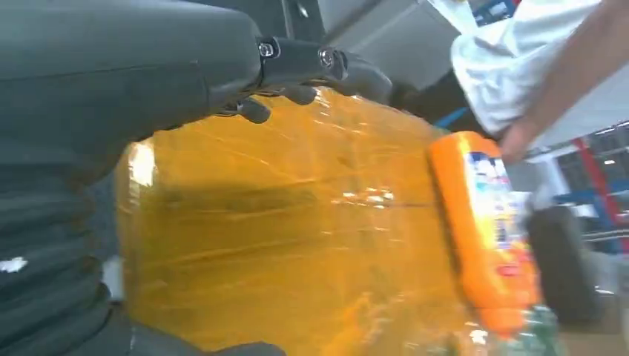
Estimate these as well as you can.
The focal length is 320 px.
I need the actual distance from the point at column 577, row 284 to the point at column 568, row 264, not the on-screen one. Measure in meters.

0.045 m.

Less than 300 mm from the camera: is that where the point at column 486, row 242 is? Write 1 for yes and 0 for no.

0

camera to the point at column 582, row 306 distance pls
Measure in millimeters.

698 mm.

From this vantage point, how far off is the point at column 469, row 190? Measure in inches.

17.2 in.

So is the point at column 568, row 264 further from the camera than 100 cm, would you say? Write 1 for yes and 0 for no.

0

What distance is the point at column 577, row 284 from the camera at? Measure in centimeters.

70.2 cm.

